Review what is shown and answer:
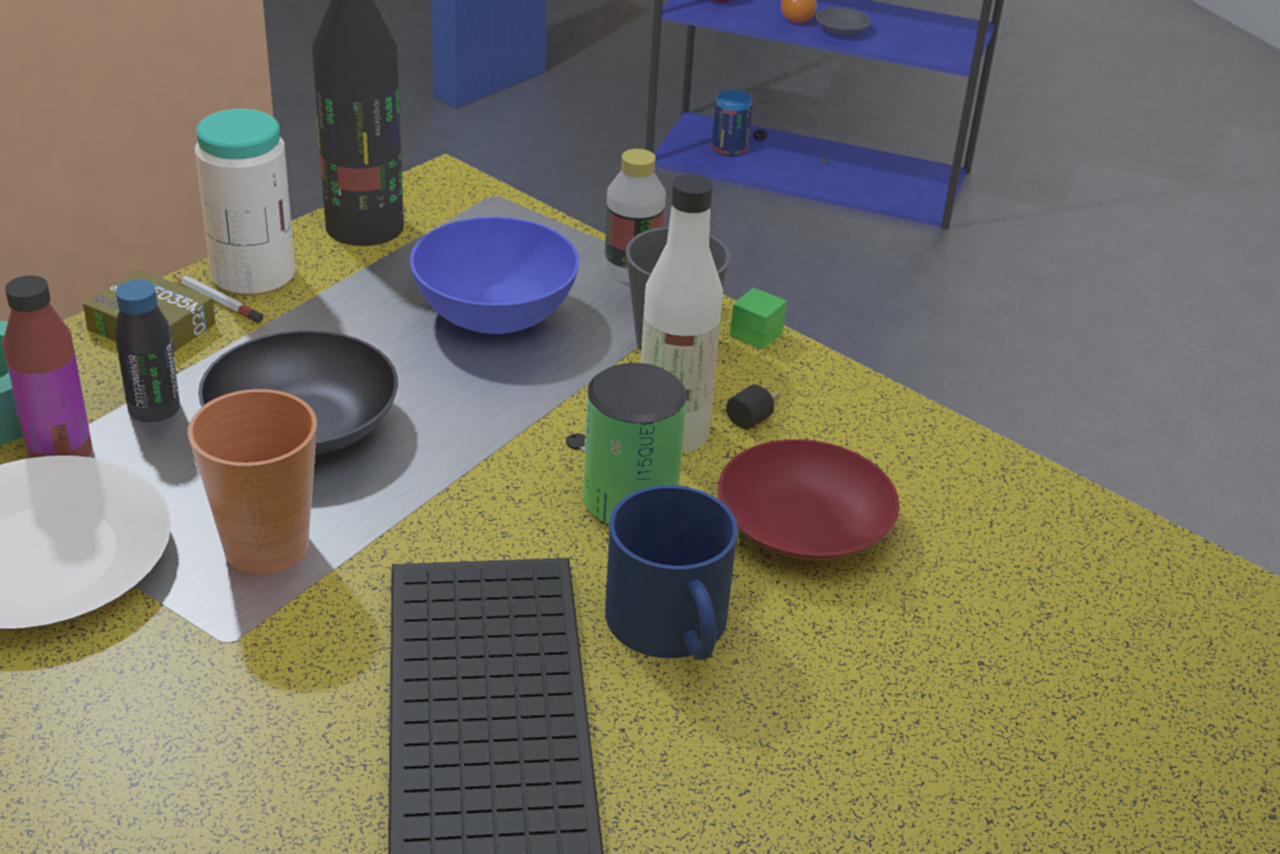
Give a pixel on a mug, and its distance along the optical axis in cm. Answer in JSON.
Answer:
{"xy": [667, 594], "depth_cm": 110.8}

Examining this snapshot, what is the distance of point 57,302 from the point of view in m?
1.812

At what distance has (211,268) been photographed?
1.481 metres

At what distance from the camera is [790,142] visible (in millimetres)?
3339

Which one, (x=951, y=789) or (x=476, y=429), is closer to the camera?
(x=951, y=789)

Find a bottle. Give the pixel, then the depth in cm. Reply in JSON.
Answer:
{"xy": [631, 208], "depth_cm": 148.5}

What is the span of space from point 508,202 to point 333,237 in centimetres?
18.3

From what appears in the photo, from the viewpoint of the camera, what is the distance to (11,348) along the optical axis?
121.0 centimetres

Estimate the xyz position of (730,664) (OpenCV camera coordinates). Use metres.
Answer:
(0.063, 0.166, 1.143)

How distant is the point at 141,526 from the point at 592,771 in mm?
403

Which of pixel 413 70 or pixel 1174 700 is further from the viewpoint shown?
pixel 413 70

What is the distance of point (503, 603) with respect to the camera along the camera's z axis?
1.156m

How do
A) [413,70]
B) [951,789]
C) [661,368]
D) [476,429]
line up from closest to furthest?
1. [951,789]
2. [661,368]
3. [476,429]
4. [413,70]

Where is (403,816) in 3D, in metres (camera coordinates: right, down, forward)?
(-0.145, 0.239, 1.005)

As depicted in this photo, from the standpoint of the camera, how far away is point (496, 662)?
111.0 centimetres

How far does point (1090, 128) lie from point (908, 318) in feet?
3.007

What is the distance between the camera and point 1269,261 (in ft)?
10.093

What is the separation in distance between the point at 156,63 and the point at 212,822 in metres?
1.026

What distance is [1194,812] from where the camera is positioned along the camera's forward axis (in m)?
1.059
